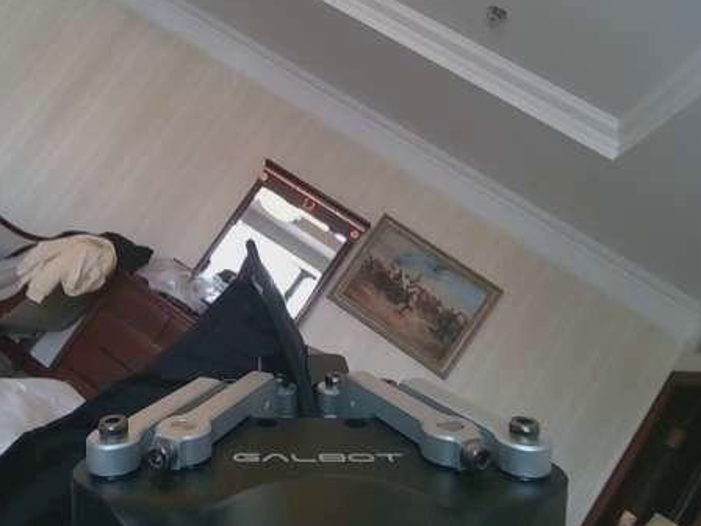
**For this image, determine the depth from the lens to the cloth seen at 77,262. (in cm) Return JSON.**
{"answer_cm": 305.7}

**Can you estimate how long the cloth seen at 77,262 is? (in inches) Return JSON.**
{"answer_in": 19.2}

